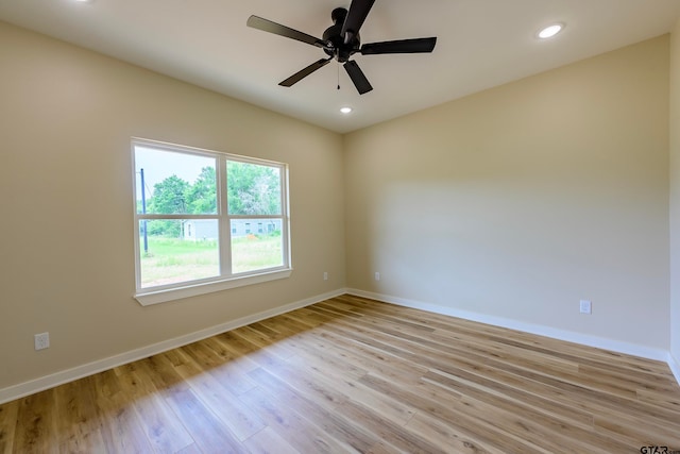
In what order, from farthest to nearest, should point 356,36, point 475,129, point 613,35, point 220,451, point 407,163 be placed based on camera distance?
point 407,163 → point 475,129 → point 613,35 → point 356,36 → point 220,451

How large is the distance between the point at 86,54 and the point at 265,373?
308cm

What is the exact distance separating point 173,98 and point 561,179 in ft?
13.2

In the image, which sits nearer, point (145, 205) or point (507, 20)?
point (507, 20)

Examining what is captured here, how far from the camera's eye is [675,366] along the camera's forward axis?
212cm

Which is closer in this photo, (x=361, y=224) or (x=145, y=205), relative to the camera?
(x=145, y=205)

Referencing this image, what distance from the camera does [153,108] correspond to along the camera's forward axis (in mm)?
2641

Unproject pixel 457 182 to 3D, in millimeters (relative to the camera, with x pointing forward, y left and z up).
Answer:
(3434, -1487, 565)

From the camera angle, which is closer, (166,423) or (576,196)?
(166,423)

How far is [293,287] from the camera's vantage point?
155 inches

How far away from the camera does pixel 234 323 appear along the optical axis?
3242mm

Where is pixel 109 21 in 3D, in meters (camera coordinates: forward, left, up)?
(1.99, 1.68, 1.50)

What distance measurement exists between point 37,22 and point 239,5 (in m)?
1.52

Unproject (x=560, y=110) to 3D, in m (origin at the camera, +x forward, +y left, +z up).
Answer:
(2.72, -2.21, 1.17)

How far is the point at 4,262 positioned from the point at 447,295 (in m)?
4.20

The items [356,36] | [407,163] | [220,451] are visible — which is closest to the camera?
[220,451]

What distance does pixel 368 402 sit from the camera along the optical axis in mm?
1874

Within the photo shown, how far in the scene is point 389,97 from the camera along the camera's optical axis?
3.28 m

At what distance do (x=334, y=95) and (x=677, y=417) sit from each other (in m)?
3.77

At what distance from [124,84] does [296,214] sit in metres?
2.30

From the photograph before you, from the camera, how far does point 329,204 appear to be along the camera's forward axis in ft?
14.7

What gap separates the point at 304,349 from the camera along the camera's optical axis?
2688mm

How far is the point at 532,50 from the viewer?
2416mm
